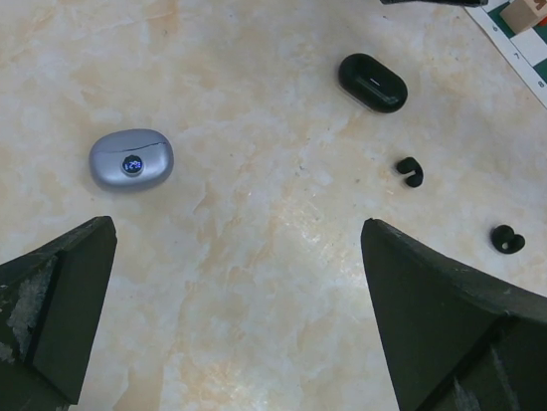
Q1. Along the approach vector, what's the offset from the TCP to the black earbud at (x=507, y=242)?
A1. 113 mm

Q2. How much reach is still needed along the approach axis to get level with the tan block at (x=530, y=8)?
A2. 322 mm

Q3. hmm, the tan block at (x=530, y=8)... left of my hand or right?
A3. right

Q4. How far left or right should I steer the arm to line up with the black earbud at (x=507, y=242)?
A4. right 236 mm

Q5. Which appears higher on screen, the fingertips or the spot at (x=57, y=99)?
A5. the spot at (x=57, y=99)

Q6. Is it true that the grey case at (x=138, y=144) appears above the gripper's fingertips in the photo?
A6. yes

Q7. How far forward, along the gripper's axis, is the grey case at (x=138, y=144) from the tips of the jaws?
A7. 146 mm

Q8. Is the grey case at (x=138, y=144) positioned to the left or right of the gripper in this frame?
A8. left

